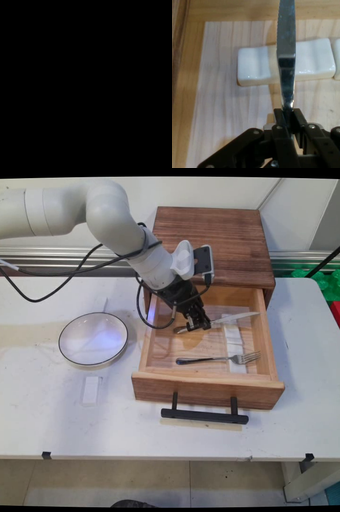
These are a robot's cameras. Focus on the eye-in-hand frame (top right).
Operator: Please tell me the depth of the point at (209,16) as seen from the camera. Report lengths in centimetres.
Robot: Roughly 27.1cm
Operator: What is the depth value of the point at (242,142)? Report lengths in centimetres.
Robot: Roughly 12.1cm
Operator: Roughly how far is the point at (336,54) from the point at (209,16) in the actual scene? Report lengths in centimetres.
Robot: Roughly 16.0cm
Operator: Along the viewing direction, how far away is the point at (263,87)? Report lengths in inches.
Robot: Roughly 9.8in
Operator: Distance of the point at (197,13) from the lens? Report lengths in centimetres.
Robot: Roughly 26.4cm
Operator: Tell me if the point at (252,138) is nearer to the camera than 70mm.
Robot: No
